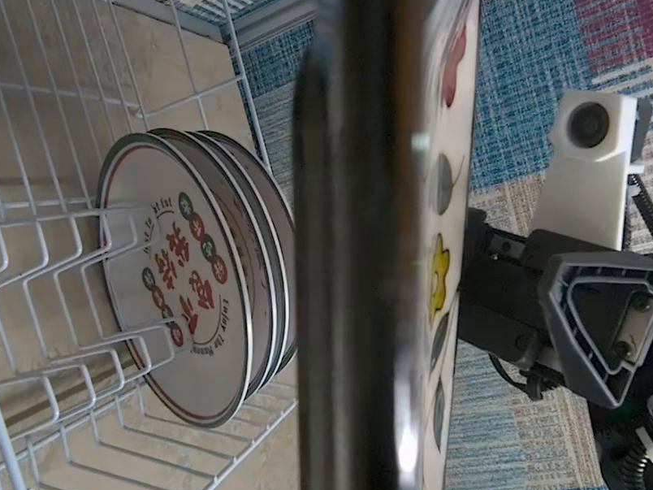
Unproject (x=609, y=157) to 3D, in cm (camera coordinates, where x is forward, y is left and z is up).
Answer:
(28.3, -14.9, 4.3)

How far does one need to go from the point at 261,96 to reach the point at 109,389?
1.715 feet

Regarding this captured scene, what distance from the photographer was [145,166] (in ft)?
1.27

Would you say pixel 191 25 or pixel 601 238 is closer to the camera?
pixel 601 238

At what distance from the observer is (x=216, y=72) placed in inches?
28.67

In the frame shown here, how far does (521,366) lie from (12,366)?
327 millimetres

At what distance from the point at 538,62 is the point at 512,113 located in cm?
6.3

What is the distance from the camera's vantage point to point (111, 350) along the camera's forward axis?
0.44 m

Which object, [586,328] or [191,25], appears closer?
[586,328]

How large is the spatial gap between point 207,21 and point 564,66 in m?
0.46

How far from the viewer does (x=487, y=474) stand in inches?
30.24

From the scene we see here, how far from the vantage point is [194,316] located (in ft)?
1.28

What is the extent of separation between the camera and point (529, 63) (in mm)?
686

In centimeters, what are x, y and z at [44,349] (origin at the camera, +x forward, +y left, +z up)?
(39.4, 20.0, -7.1)

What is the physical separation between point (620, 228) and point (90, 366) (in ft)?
1.25

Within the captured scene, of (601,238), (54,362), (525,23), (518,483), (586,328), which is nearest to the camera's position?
(586,328)

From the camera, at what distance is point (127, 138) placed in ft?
1.27

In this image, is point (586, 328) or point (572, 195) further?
point (572, 195)

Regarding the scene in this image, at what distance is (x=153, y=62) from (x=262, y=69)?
0.24m

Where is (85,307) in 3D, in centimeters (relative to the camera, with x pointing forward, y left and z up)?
(44.0, 19.1, -4.8)

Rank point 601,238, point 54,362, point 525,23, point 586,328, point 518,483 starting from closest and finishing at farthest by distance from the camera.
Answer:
point 586,328
point 601,238
point 54,362
point 525,23
point 518,483

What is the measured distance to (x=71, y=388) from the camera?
41.0cm

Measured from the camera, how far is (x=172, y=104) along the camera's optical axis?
1.919 feet
